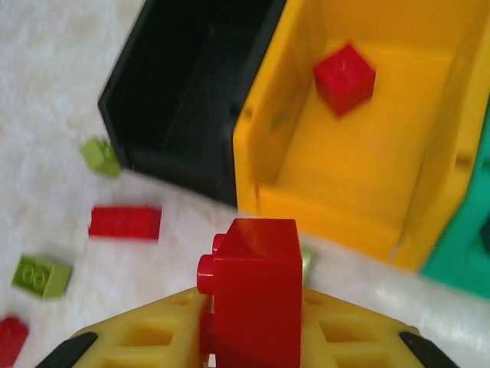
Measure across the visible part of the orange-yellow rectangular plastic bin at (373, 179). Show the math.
Real size ≈ 12.2 cm
Edge pixels: (260, 69), (477, 145)
Size in the image = √((477 − 260)² + (145 − 69)²) = 230 px
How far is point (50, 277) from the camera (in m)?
0.276
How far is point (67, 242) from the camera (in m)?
0.307
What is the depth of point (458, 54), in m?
0.210
